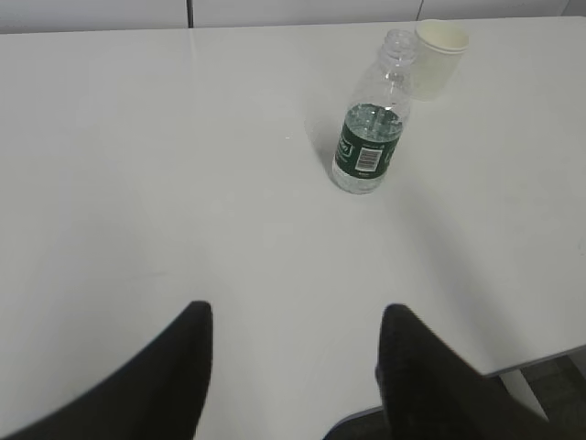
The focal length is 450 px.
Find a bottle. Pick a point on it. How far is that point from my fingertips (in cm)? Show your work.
Where the fingertips would meet: pixel (303, 338), depth ≈ 12.0 cm
Bottle: pixel (377, 115), depth ≈ 38.5 cm
Ahead = object depth - fingertip depth = 38.5 - 12.0 = 26.5 cm
Right of the fingertips ≈ 7.0 cm
Down from the fingertips ≈ -11.2 cm
Straight-line distance = √(ahead² + right² + down²) = √(26.5² + 7.0² + (-11.2)²) = 29.6 cm
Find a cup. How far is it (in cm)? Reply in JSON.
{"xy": [442, 41], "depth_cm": 56.3}
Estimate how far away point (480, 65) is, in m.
0.662
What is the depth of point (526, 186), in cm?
49.6
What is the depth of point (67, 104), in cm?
52.8
